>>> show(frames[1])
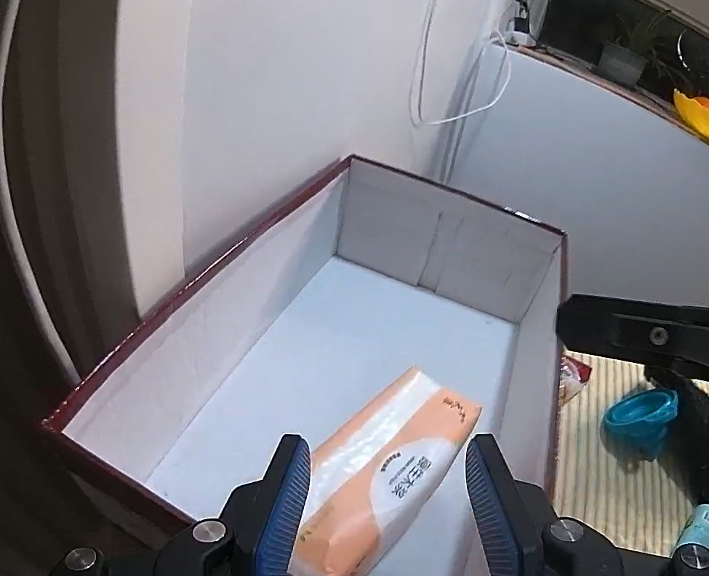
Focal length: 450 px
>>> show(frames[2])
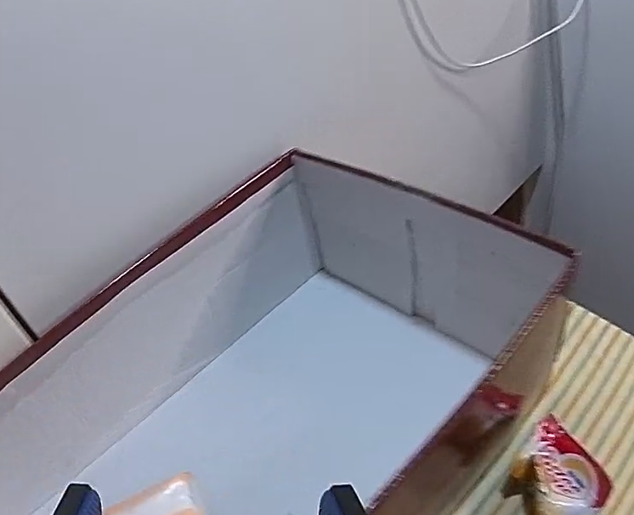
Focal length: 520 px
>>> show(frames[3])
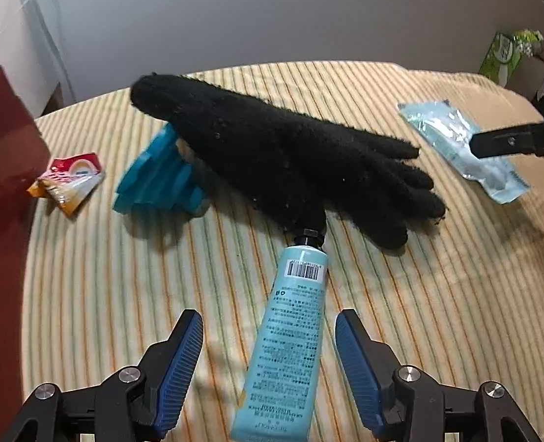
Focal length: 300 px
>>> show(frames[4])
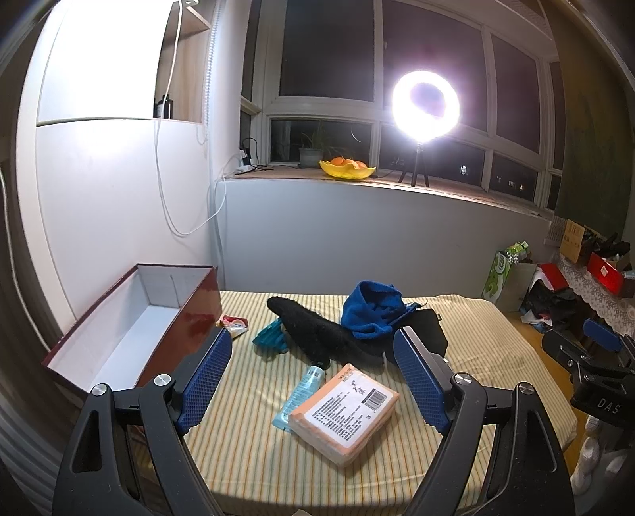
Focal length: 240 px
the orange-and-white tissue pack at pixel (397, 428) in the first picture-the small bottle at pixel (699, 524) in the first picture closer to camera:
The orange-and-white tissue pack
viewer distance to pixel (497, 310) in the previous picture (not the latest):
153 mm
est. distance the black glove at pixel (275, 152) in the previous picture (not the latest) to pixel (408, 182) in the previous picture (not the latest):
88 mm
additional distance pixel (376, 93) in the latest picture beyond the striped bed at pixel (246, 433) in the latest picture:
959 mm
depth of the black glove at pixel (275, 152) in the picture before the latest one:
153 mm
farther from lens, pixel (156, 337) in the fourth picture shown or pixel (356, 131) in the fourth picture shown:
Pixel (356, 131) in the fourth picture shown
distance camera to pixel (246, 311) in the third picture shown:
153 mm
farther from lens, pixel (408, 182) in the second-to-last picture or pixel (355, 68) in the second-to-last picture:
Pixel (355, 68) in the second-to-last picture
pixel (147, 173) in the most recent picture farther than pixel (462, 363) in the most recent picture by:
79 mm
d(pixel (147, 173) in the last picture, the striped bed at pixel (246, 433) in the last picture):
521 mm
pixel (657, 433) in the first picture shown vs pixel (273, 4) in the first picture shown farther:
Pixel (657, 433) in the first picture shown
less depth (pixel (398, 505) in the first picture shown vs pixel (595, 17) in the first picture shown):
Pixel (398, 505) in the first picture shown
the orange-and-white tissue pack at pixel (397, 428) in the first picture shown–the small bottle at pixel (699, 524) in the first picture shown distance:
255 mm
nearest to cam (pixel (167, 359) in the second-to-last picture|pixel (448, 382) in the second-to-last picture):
Pixel (167, 359) in the second-to-last picture
